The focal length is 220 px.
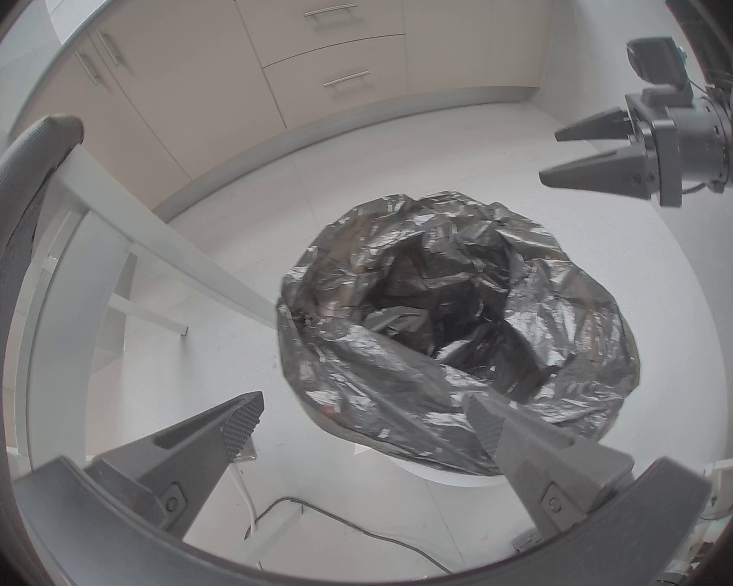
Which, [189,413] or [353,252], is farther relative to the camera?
[189,413]

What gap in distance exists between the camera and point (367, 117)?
2.265ft

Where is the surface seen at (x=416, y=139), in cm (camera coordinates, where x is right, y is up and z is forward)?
(17.9, 53.2, 65.4)

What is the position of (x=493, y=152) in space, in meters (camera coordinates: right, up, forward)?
(0.431, 0.470, 0.591)

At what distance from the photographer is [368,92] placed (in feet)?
1.868

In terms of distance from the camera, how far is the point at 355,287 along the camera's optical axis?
0.167m

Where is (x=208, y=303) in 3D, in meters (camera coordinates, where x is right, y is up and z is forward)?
(-0.413, -0.029, 0.494)

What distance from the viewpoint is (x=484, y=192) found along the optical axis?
51.9 cm

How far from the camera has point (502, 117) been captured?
0.699 meters

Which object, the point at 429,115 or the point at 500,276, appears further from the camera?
the point at 429,115

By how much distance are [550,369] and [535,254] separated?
94mm

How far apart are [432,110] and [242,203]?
85.5 cm

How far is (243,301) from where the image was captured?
0.703 feet

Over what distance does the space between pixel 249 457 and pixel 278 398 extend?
142mm

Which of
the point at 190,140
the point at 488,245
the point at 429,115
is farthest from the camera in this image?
the point at 429,115

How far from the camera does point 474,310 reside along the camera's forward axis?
0.221m

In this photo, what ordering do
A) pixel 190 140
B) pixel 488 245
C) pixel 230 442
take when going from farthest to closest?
pixel 190 140 > pixel 488 245 > pixel 230 442

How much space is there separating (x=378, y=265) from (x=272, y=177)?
0.707 meters

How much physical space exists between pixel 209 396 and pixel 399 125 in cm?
104.8

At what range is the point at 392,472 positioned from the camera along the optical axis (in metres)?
0.304

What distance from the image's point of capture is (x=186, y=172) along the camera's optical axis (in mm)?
544

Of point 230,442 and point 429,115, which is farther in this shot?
point 429,115

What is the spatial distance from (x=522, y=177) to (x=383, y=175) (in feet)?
1.414
